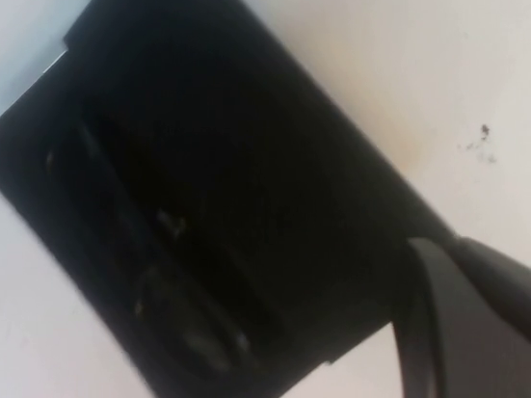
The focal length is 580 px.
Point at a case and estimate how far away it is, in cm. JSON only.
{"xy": [202, 157], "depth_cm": 23.5}
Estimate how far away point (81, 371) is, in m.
0.280
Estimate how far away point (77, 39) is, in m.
0.254
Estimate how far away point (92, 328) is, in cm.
28.0
